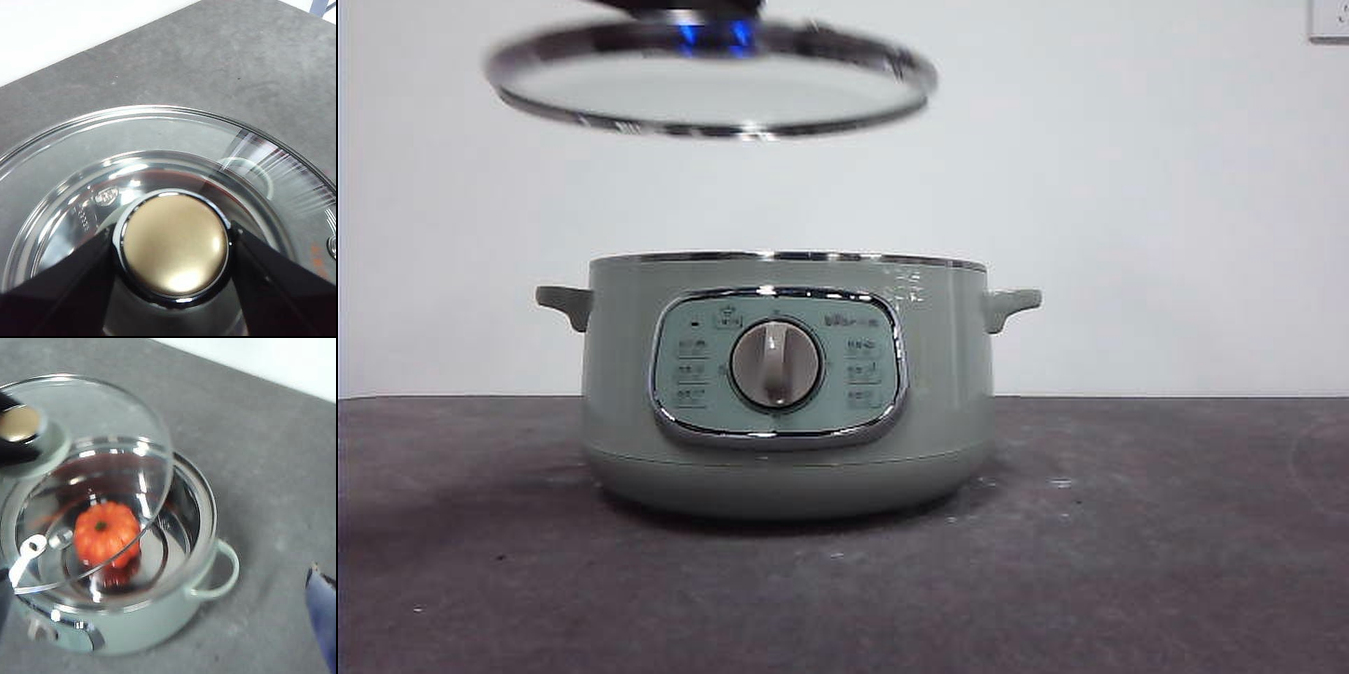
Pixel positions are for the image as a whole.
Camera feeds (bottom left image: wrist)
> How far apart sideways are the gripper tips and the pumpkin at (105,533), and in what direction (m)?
left by 0.062 m
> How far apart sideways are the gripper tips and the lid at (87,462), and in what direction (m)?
left by 0.090 m
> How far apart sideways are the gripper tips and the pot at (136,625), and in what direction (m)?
left by 0.024 m
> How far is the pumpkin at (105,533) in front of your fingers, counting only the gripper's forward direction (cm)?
about 31.3 cm
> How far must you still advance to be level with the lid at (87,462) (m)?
about 0.390 m
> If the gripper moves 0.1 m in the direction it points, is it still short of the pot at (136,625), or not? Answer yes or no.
yes
